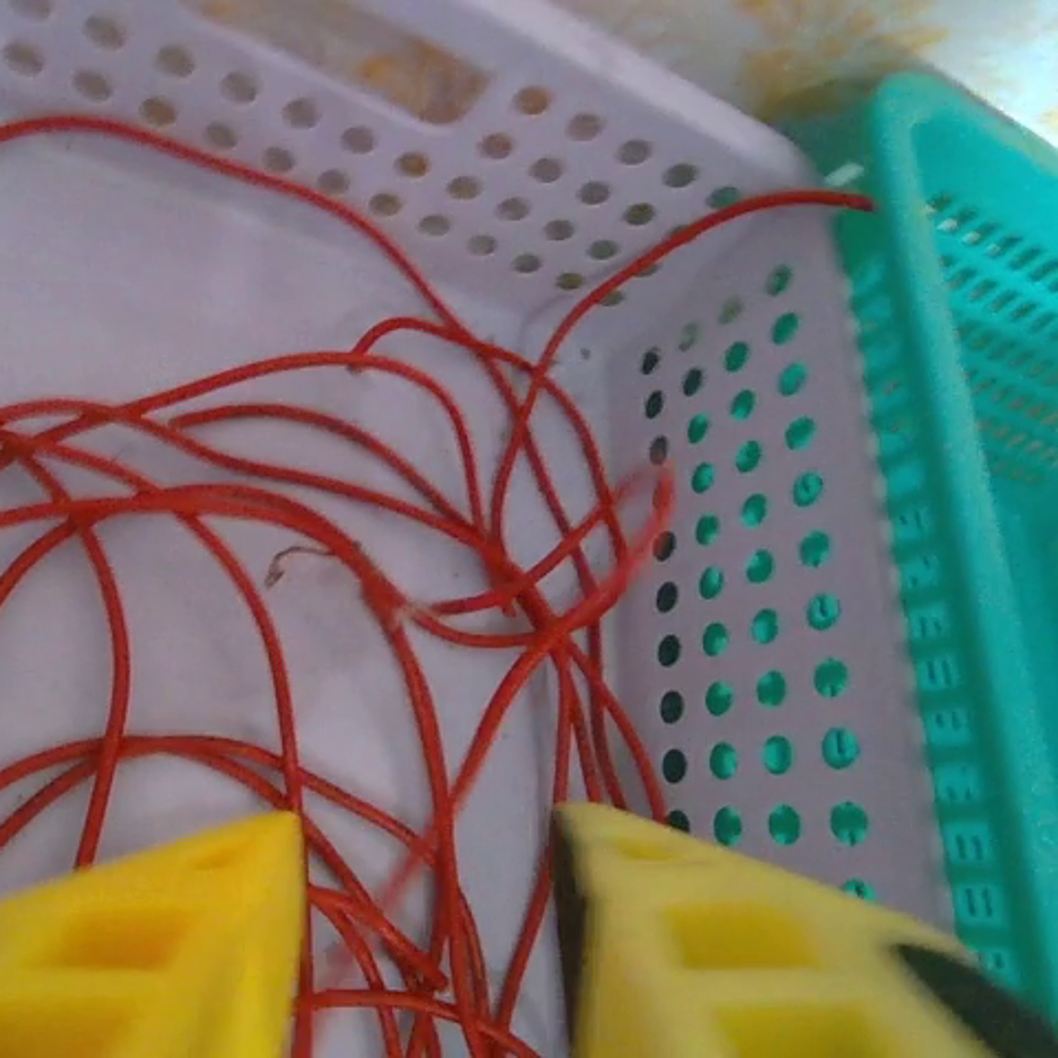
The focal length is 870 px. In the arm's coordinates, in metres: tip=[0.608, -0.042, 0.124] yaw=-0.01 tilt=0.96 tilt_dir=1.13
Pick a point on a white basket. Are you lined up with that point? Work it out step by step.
White basket: at (67, 270)
Going straight down, the gripper lands at: (182, 868)
Offset right in the image ~ -0.040 m
Offset up in the image ~ 0.128 m
Image right, in the arm's axes = (cos(yaw), sin(yaw)) = (cos(-0.01), sin(-0.01)) = (1.000, -0.010)
Image up, in the arm's axes = (-sin(yaw), cos(yaw)) = (0.010, 1.000)
Move = offset right * image right + offset up * image up = -0.040 * (1.000, -0.010) + 0.128 * (0.010, 1.000) = (-0.039, 0.128) m
Goal = tip + move = (0.608, -0.042) + (-0.039, 0.128) = (0.569, 0.086) m
Distance to move = sqrt((-0.039)**2 + 0.128**2) = 0.134 m
Lined up (within 0.02 m)? 0.134 >= 0.02, so no
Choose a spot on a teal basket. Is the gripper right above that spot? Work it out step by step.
Teal basket: at (988, 263)
Going straight down, the gripper lands at: (182, 868)
Offset right in the image ~ 0.197 m
Offset up in the image ~ 0.165 m
Image right, in the arm's axes = (cos(yaw), sin(yaw)) = (cos(-0.01), sin(-0.01)) = (1.000, -0.010)
Image up, in the arm's axes = (-sin(yaw), cos(yaw)) = (0.010, 1.000)
Move = offset right * image right + offset up * image up = 0.197 * (1.000, -0.010) + 0.165 * (0.010, 1.000) = (0.199, 0.163) m
Goal = tip + move = (0.608, -0.042) + (0.199, 0.163) = (0.807, 0.121) m
Distance to move = sqrt(0.199**2 + 0.163**2) = 0.257 m
Lined up (within 0.02 m)? 0.257 >= 0.02, so no
